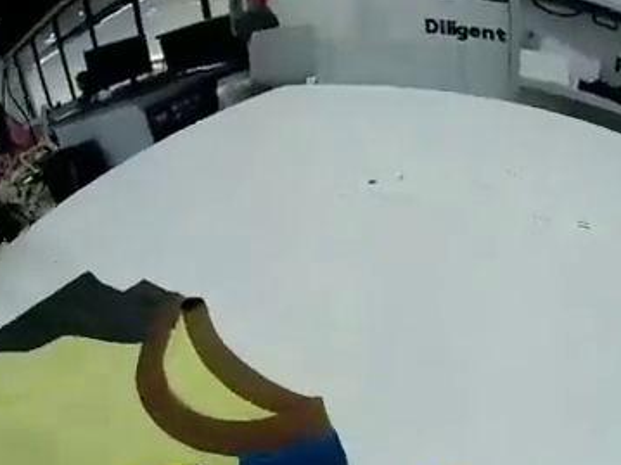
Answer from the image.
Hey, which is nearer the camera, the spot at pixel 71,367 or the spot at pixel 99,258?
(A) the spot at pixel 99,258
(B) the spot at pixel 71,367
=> B
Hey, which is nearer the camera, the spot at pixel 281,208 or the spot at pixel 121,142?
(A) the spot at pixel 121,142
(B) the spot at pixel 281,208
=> B
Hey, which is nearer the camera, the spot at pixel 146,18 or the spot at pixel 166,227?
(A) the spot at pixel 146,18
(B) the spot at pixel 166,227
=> B
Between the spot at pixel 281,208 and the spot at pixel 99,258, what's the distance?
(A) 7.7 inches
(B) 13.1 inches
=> A
